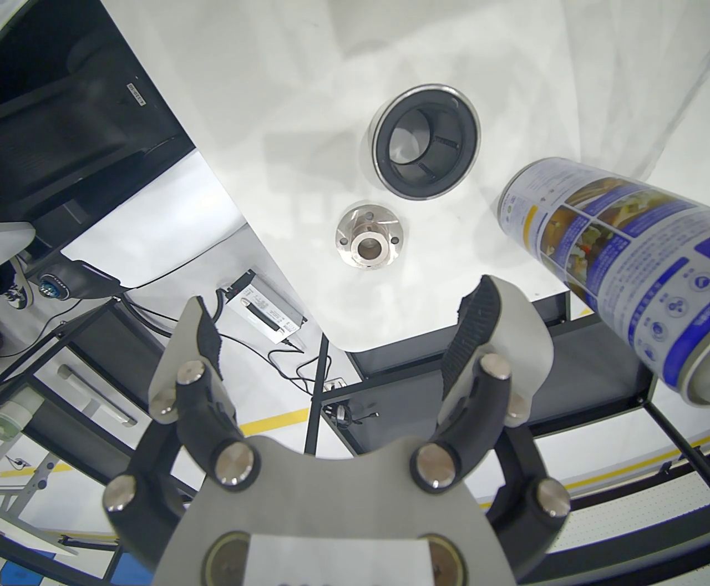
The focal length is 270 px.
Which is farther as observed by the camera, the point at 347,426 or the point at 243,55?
the point at 347,426

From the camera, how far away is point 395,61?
0.159 metres

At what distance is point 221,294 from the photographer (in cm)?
93.3

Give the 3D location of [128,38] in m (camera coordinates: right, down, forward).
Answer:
(-0.144, -0.164, 0.156)

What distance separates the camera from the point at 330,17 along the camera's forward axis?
149 mm

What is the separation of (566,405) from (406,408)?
0.426 m

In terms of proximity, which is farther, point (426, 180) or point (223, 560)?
point (426, 180)

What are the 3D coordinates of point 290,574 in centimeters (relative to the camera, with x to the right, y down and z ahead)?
(-0.9, 4.9, 4.1)

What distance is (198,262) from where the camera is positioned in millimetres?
889

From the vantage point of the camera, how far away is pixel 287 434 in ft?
4.727

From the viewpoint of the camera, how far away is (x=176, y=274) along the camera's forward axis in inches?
36.07

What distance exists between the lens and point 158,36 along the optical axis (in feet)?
0.512

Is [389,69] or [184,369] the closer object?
[184,369]

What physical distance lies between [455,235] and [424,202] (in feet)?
0.130

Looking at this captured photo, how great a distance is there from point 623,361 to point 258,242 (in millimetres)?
1024

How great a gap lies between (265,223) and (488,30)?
203mm

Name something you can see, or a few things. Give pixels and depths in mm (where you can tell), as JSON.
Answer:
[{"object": "small metal flange", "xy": [368, 242], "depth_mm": 211}, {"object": "black ring", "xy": [425, 142]}]

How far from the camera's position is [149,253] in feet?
1.686
